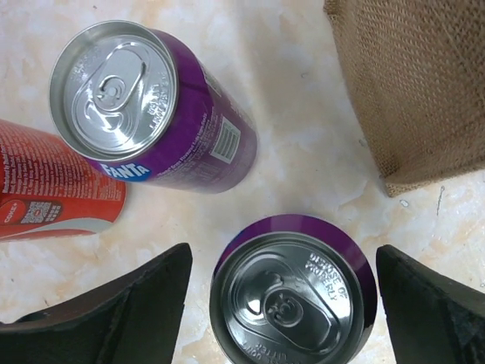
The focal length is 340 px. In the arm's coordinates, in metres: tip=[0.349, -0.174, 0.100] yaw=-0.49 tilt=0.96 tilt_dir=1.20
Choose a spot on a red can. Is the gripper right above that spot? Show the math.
Red can: at (51, 188)
Spot straight below the gripper: (283, 253)
Error right in the picture ≈ -0.124 m
Error up in the picture ≈ 0.033 m
Picture right, in the arm's axes = (cos(yaw), sin(yaw)) = (cos(-0.49), sin(-0.49)) = (0.882, -0.471)
Picture up, in the arm's axes = (-sin(yaw), cos(yaw)) = (0.471, 0.882)
Move = error right · picture right + error up · picture up = -0.124 · (0.882, -0.471) + 0.033 · (0.471, 0.882) = (-0.094, 0.088) m
New position = tip + move = (0.349, -0.174) + (-0.094, 0.088) = (0.255, -0.086) m
Distance to move = √((-0.094)² + 0.088²) = 0.129 m
Lined up (within 0.02 m)? 0.129 ≥ 0.02, so no
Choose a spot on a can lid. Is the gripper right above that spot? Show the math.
Can lid: at (290, 301)
Spot straight below the gripper: (283, 253)
Error right in the picture ≈ 0.009 m
Error up in the picture ≈ -0.015 m
Picture right, in the arm's axes = (cos(yaw), sin(yaw)) = (cos(-0.49), sin(-0.49)) = (0.882, -0.471)
Picture up, in the arm's axes = (-sin(yaw), cos(yaw)) = (0.471, 0.882)
Move = error right · picture right + error up · picture up = 0.009 · (0.882, -0.471) + (-0.015) · (0.471, 0.882) = (0.001, -0.017) m
New position = tip + move = (0.349, -0.174) + (0.001, -0.017) = (0.350, -0.191) m
Distance to move = √(0.001² + (-0.017)²) = 0.017 m
Lined up (within 0.02 m)? 0.017 < 0.02, so yes
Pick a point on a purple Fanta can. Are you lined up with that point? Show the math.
Purple Fanta can: at (151, 105)
Spot straight below the gripper: (283, 253)
Error right in the picture ≈ -0.044 m
Error up in the picture ≈ 0.057 m
Picture right, in the arm's axes = (cos(yaw), sin(yaw)) = (cos(-0.49), sin(-0.49)) = (0.882, -0.471)
Picture up, in the arm's axes = (-sin(yaw), cos(yaw)) = (0.471, 0.882)
Move = error right · picture right + error up · picture up = -0.044 · (0.882, -0.471) + 0.057 · (0.471, 0.882) = (-0.012, 0.071) m
New position = tip + move = (0.349, -0.174) + (-0.012, 0.071) = (0.337, -0.103) m
Distance to move = √((-0.012)² + 0.071²) = 0.072 m
Lined up (within 0.02 m)? 0.072 ≥ 0.02, so no
